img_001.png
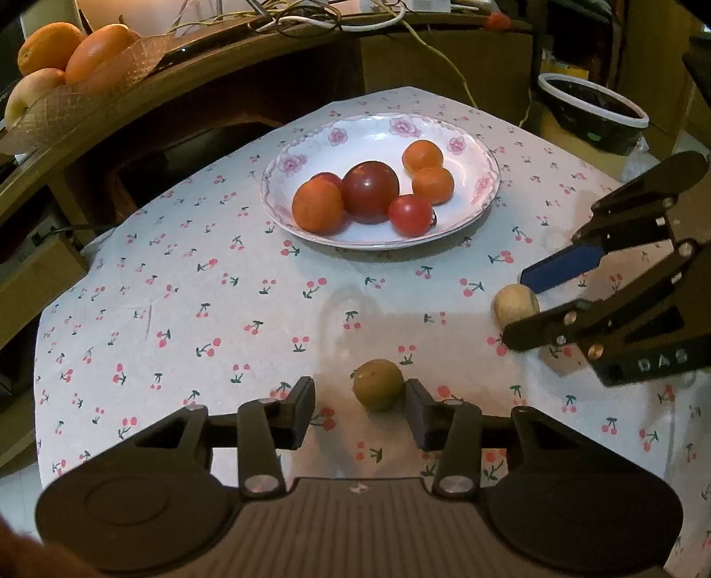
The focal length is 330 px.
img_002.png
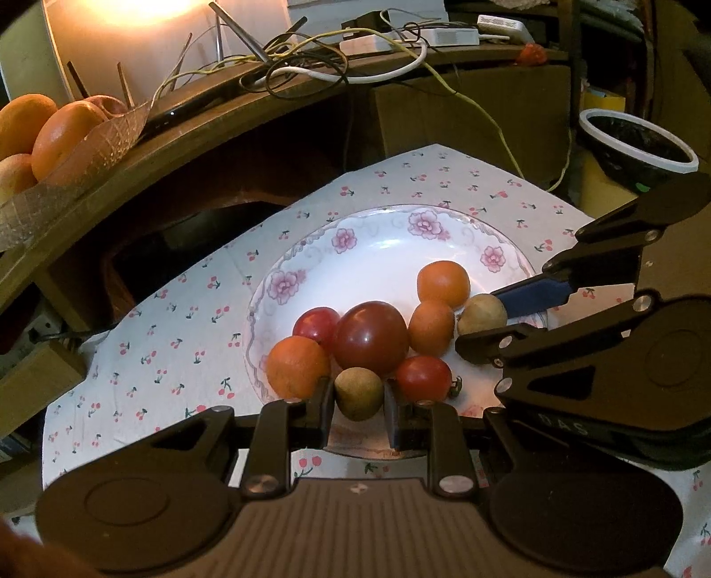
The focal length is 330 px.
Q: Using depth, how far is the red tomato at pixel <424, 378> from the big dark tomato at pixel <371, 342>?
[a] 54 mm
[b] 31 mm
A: [b]
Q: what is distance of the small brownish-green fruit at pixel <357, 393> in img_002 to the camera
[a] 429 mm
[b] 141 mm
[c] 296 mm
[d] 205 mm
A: [b]
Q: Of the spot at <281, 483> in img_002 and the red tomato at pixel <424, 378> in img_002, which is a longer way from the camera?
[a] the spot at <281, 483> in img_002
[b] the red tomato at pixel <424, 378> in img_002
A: [b]
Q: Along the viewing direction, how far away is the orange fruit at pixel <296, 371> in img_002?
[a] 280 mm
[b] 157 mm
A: [b]
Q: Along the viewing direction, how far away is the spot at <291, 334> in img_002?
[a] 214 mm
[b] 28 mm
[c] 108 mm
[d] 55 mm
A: [a]
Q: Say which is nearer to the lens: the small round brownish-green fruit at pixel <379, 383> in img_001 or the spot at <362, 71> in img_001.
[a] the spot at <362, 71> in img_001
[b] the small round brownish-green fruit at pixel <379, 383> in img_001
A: [b]
